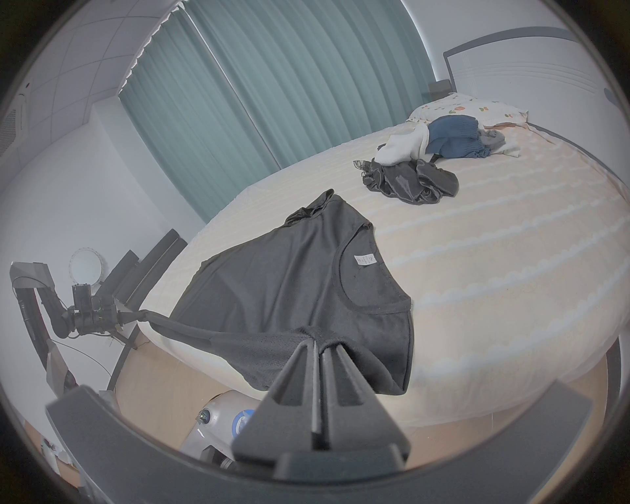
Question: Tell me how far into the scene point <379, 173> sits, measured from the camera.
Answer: 379 millimetres

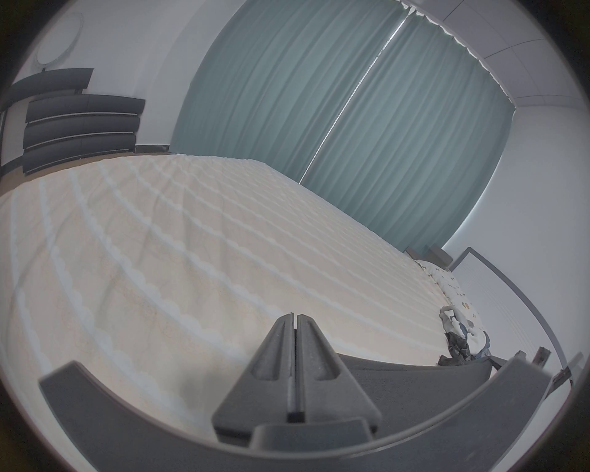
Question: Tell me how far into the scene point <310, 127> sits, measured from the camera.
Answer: 1223 millimetres

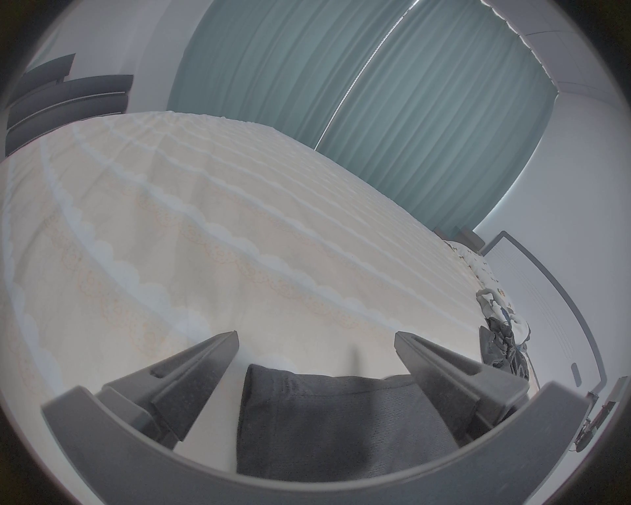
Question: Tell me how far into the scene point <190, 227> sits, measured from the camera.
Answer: 124 millimetres

